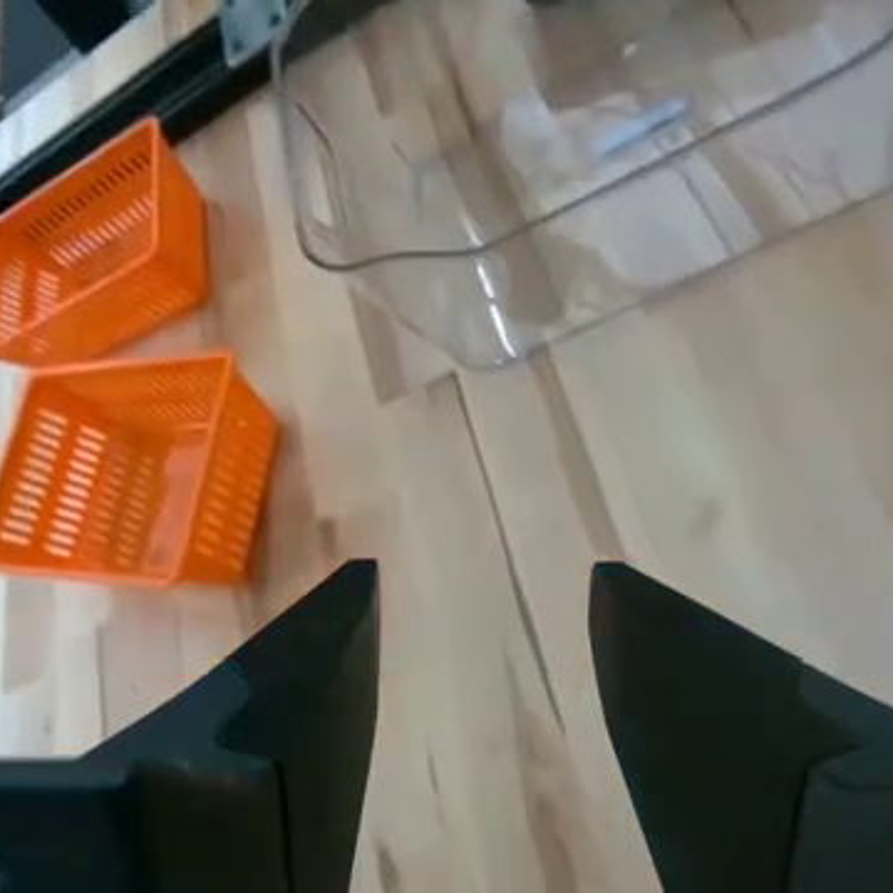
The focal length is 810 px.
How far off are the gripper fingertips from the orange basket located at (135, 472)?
About 38.5 cm straight-line.
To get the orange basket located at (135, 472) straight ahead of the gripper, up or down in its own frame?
It's down in the gripper's frame.
